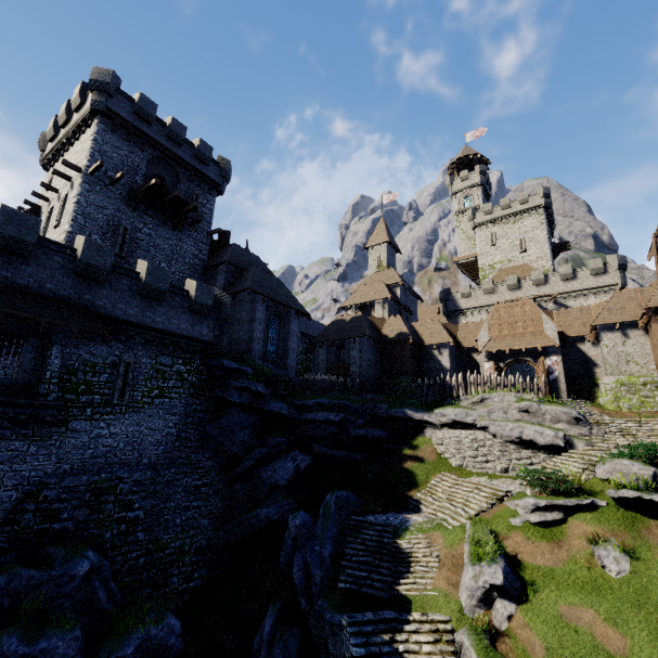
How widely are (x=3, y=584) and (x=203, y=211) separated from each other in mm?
26446

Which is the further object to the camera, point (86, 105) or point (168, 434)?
point (86, 105)

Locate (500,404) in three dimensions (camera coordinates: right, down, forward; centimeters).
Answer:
(1161, 515, 2327)

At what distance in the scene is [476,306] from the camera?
48.1 metres

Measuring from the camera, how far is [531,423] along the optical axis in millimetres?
21439

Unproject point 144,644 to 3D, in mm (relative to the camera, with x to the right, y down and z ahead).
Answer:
(-7028, 12057, 13293)

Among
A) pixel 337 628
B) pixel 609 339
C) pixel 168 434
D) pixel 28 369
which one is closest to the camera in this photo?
pixel 337 628

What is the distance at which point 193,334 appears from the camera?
21201mm

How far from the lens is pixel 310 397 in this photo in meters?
25.0

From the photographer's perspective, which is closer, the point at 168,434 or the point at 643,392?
the point at 168,434

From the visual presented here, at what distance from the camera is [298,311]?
2982cm

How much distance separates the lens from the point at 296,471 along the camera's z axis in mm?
21595

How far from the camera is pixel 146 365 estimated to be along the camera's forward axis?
19061 mm

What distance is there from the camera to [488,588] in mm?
12869

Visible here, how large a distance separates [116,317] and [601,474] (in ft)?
79.4

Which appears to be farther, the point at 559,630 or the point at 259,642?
the point at 259,642

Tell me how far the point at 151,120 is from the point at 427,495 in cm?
3301

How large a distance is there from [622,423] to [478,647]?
1742cm

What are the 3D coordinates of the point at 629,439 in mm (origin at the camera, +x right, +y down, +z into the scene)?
(17476, 6441, 19880)

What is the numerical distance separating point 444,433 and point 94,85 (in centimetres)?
3420

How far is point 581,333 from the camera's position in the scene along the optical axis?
30.3 meters

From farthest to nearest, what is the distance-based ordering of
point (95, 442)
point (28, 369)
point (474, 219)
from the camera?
point (474, 219), point (95, 442), point (28, 369)

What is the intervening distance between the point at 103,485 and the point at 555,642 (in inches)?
745
